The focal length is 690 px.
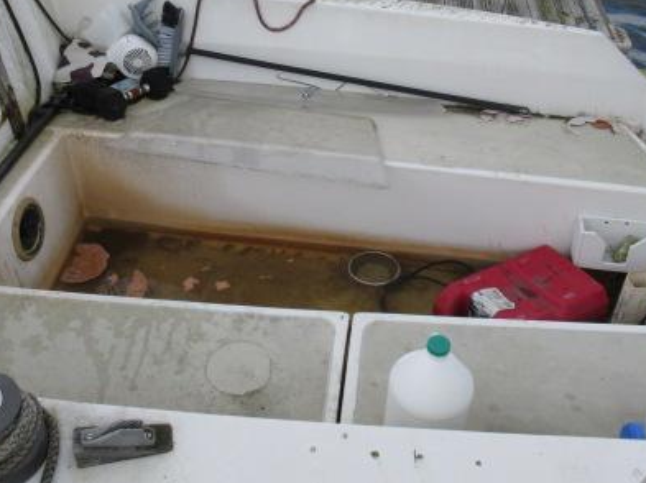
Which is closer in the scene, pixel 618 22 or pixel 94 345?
pixel 94 345

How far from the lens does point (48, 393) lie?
1994 millimetres

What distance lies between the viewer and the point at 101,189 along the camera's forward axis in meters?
3.09

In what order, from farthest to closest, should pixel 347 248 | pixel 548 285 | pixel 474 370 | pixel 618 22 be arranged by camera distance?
1. pixel 618 22
2. pixel 347 248
3. pixel 548 285
4. pixel 474 370

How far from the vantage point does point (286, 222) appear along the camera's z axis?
3079mm

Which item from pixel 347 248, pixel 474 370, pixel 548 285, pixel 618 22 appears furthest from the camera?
pixel 618 22

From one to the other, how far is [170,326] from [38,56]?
1589 millimetres

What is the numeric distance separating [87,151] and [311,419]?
168 cm

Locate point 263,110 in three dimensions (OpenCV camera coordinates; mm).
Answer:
(-268, -594, 3121)

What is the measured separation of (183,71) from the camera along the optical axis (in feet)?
11.0

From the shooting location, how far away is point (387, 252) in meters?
3.10

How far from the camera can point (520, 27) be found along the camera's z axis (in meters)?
3.12

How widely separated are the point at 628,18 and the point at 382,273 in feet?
17.4

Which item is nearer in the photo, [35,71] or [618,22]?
[35,71]

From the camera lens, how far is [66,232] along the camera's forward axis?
9.87 feet

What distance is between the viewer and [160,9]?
3323mm

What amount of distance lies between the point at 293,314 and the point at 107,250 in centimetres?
125

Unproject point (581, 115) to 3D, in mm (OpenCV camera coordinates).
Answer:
(1219, -595, 3254)

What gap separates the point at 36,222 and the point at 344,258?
50.6 inches

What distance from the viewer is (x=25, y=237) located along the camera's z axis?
8.80ft

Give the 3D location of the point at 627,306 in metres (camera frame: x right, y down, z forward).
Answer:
(1.11, 0.24, 2.55)

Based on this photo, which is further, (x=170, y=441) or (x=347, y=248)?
(x=347, y=248)

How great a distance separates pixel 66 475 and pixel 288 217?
175 cm
